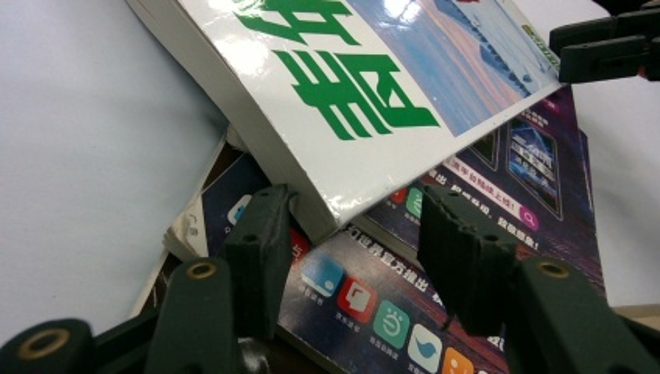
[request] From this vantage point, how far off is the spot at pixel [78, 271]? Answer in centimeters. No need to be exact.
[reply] That's 9 cm.
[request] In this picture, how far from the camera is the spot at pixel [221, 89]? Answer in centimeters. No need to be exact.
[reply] Approximately 10 cm.
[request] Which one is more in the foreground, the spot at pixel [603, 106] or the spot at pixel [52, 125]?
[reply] The spot at pixel [52, 125] sits closer.
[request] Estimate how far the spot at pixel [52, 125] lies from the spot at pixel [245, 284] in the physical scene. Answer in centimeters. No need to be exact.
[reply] roughly 9 cm
